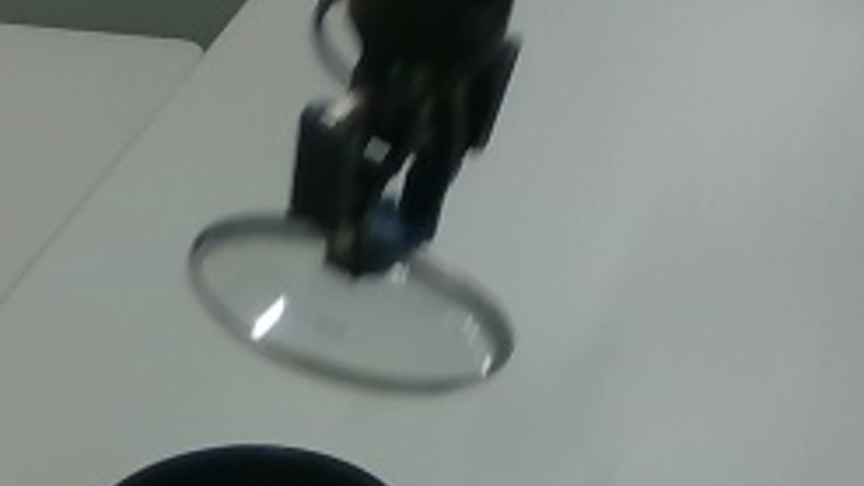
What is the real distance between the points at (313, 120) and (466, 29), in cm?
7.8
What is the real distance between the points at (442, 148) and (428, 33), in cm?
10.3
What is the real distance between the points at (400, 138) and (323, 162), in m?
0.04
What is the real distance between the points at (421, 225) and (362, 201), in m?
0.08
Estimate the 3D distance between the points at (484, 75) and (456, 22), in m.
0.10
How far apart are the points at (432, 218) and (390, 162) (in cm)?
8.2
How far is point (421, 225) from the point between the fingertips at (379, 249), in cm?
2.9
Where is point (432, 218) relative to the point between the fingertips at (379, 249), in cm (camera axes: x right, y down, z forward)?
2.7, -1.6, 0.5
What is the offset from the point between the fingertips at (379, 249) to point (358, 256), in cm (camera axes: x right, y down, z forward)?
-1.4, 0.8, -3.4
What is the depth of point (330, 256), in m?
1.03
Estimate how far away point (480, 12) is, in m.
0.94
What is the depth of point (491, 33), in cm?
95.1
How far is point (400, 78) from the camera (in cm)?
96.4
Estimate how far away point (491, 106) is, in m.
1.04
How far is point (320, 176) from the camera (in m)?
0.99
